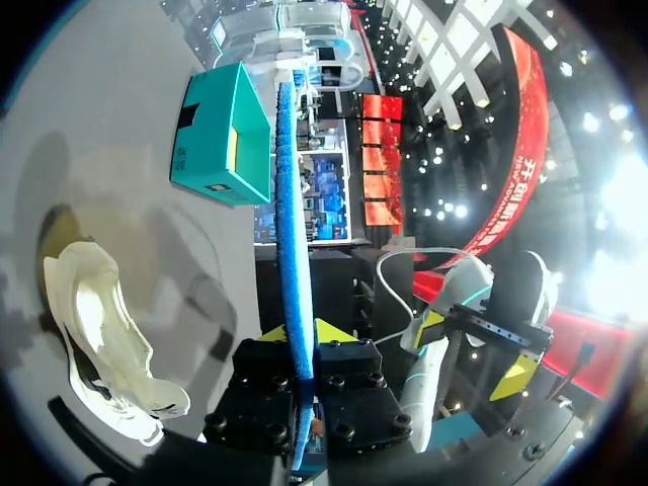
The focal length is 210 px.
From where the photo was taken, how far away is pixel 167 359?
29.9cm

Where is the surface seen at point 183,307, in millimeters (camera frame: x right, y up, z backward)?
(-295, -148, -398)

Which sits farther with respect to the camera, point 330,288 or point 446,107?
point 446,107

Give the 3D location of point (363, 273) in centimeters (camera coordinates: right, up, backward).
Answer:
(61.8, -42.1, -269.6)

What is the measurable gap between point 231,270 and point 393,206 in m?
6.820

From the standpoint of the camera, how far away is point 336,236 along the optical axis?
6791 millimetres

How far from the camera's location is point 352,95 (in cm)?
619.2

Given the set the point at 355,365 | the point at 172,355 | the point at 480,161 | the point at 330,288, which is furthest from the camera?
the point at 480,161

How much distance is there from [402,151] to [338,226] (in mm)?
3468

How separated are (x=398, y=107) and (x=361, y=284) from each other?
268.37 inches

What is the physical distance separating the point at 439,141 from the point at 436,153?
41.0cm

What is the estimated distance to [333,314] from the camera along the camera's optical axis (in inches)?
96.57

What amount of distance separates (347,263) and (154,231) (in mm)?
2187

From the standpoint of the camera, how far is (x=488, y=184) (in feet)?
12.148

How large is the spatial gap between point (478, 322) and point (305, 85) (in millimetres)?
6563

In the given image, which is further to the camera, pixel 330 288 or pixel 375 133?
pixel 375 133

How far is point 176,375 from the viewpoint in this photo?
31.1 cm

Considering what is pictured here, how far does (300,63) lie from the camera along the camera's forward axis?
4.181 meters

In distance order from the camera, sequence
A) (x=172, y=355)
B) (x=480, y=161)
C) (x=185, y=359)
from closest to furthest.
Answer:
(x=172, y=355) → (x=185, y=359) → (x=480, y=161)

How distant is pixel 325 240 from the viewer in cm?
677.9

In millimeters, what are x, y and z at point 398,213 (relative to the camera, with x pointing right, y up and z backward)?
(2760, 942, -6782)

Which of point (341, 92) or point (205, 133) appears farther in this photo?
point (341, 92)

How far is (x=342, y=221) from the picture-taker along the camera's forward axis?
6.746 m
